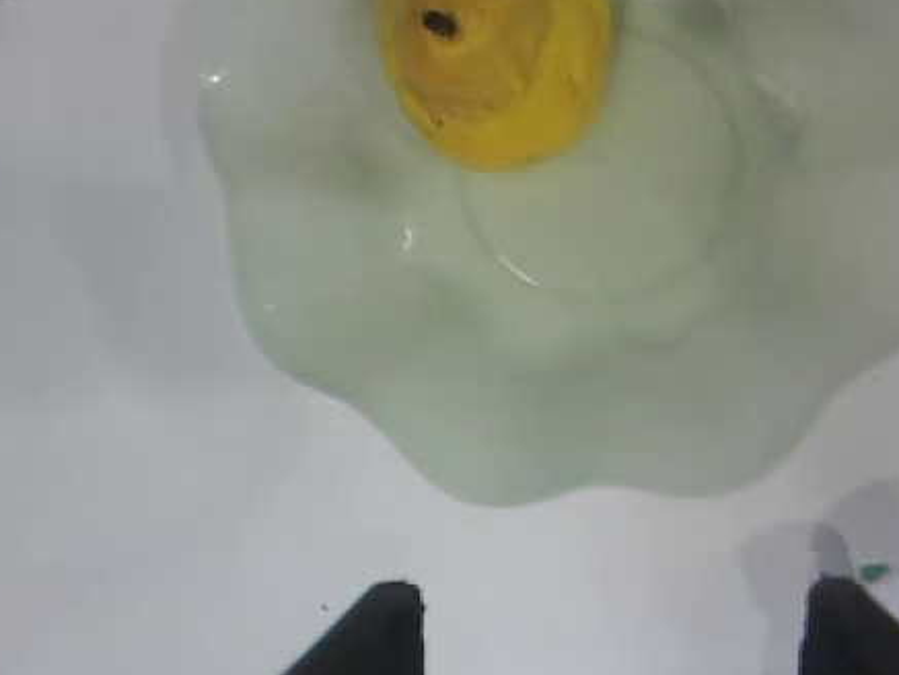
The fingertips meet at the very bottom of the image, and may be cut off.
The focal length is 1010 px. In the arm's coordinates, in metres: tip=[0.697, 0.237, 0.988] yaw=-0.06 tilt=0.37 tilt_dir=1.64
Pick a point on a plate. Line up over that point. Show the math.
Plate: at (614, 338)
Spot straight below the gripper: (632, 482)
Error right in the picture: about -0.006 m
Error up in the picture: about 0.047 m
Picture right, in the arm's axes = (cos(yaw), sin(yaw)) = (cos(-0.06), sin(-0.06)) = (0.998, -0.060)
Picture up, in the arm's axes = (-sin(yaw), cos(yaw)) = (0.060, 0.998)
Move = error right * picture right + error up * picture up = -0.006 * (0.998, -0.060) + 0.047 * (0.060, 0.998) = (-0.003, 0.047) m
Goal = tip + move = (0.697, 0.237) + (-0.003, 0.047) = (0.694, 0.284) m
Distance to move = sqrt((-0.003)^2 + 0.047^2) = 0.047 m
Lined up already (within 0.02 m)? 0.047 >= 0.02, so no
